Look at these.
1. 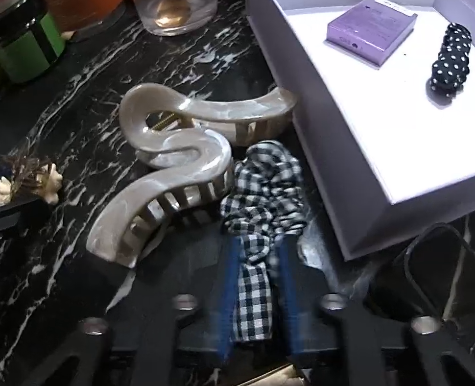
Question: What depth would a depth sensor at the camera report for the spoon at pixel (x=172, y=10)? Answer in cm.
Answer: 20.9 cm

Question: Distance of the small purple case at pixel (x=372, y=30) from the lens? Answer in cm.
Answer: 19.2 cm

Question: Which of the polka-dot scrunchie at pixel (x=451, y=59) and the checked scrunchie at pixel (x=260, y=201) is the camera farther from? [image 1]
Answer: the polka-dot scrunchie

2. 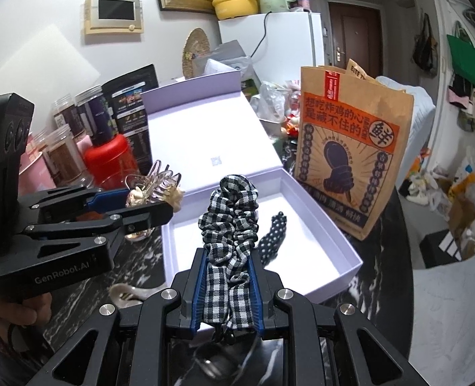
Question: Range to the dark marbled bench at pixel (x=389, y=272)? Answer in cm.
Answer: 23.2 cm

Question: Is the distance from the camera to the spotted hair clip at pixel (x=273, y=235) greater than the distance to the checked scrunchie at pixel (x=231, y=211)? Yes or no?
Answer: yes

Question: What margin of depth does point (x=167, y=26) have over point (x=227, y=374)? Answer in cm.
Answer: 45.3 cm

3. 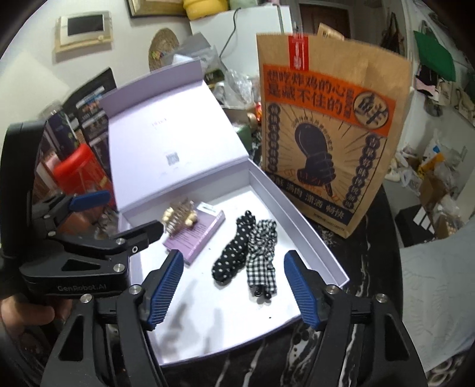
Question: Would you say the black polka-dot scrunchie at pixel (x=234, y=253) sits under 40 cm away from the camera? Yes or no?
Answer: yes

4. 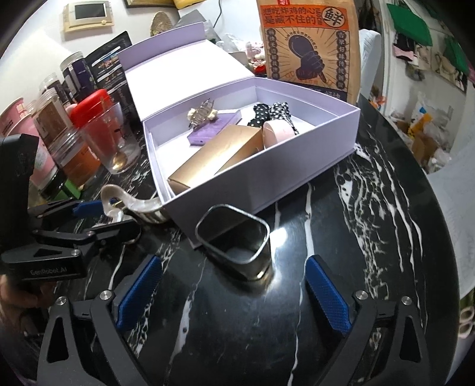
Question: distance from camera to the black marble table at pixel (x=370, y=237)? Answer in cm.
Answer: 12.2 cm

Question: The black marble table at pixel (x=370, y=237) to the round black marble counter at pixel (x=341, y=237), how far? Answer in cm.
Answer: 2.9 cm

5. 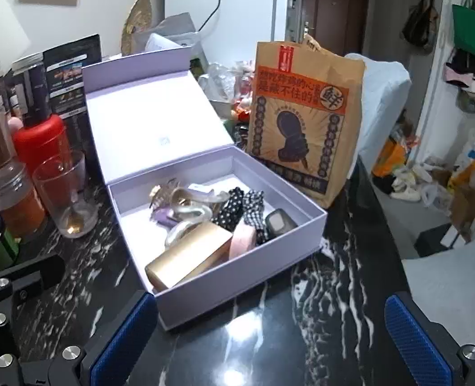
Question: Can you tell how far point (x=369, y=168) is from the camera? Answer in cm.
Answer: 67.3 cm

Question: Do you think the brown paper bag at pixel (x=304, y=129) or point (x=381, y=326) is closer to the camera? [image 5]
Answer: point (x=381, y=326)

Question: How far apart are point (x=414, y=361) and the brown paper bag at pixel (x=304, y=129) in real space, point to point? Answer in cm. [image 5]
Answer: 34.8 cm

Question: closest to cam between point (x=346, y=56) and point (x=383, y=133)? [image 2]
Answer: point (x=383, y=133)

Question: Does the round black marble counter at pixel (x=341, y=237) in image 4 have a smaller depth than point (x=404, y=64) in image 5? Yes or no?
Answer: yes

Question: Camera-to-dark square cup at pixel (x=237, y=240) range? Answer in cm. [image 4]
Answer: 15.2 cm

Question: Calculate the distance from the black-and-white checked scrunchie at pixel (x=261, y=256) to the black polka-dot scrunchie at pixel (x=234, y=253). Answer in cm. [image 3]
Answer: 3.3 cm

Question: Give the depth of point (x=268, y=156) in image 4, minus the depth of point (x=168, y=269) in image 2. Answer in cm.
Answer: -10.6 cm

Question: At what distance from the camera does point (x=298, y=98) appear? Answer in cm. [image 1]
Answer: 15.1 cm

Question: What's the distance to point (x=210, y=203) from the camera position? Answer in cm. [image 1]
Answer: 15.8 cm

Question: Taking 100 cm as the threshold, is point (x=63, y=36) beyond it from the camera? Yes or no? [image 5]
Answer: no

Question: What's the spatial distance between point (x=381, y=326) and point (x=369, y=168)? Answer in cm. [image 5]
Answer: 51.4 cm

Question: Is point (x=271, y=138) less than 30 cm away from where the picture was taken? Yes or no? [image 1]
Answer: yes

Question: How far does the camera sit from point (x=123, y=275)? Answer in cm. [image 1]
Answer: 14.4 cm

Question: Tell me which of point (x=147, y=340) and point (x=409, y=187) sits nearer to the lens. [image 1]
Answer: point (x=147, y=340)

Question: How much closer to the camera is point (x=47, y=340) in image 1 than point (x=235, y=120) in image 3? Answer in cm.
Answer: 19.9 cm

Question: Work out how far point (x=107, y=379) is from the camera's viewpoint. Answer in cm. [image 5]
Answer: 6.6 cm

